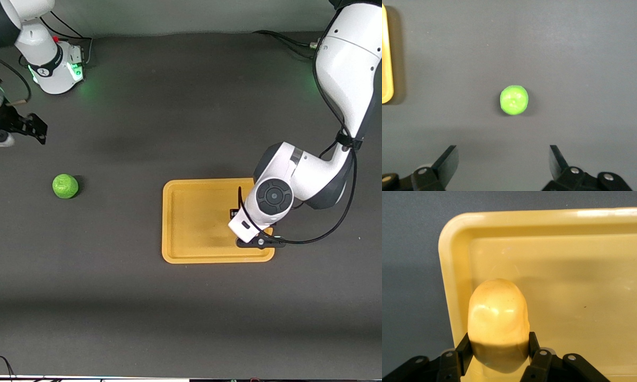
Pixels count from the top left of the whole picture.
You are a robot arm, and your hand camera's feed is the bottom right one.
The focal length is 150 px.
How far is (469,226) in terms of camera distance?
0.16 m

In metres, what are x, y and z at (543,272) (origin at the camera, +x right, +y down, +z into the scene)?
(0.041, -0.020, 0.197)

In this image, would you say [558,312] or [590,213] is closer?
[590,213]

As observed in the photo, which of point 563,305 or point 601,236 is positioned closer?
point 601,236

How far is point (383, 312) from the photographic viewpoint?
0.716ft

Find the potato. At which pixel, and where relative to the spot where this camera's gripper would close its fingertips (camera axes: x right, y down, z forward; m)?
[498, 320], offset (0.000, -0.036, -0.035)

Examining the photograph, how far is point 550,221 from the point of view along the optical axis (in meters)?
0.16

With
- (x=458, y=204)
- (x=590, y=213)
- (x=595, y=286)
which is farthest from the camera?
(x=595, y=286)

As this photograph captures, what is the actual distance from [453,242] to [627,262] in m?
0.21

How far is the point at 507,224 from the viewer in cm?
16.0

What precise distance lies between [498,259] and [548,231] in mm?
67

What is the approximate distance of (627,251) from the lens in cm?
18.9

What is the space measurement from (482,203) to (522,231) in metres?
0.06

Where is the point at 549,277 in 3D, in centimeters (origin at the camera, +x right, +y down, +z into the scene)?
(5.0, -1.4, 19.9)

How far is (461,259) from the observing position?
0.585 ft

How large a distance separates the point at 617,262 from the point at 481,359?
0.20 meters

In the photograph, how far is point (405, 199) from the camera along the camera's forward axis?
0.18m

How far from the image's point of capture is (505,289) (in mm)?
136
